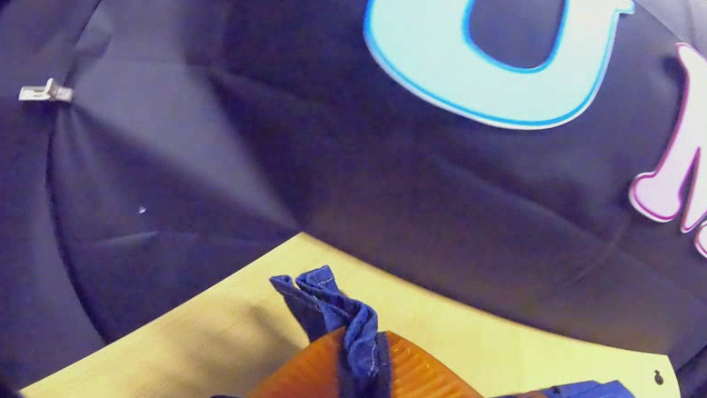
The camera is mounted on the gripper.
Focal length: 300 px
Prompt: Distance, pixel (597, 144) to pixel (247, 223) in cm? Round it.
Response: 51 cm

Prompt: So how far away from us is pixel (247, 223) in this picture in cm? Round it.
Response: 46 cm

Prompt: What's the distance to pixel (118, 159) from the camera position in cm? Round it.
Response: 35 cm

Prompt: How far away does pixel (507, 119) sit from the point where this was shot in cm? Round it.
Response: 26 cm

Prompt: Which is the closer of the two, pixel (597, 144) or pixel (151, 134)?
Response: pixel (597, 144)

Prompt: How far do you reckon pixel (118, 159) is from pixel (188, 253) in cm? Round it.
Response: 23 cm

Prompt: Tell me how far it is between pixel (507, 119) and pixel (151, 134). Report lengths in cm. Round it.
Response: 48 cm

